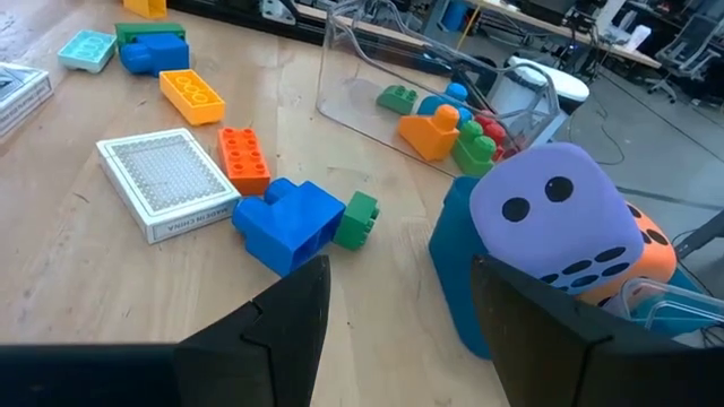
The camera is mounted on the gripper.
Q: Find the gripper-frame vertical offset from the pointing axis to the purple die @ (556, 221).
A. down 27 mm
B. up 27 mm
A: A.
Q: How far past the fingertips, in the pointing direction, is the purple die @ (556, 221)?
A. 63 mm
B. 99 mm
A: B.
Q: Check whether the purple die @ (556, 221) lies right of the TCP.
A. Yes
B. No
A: A.
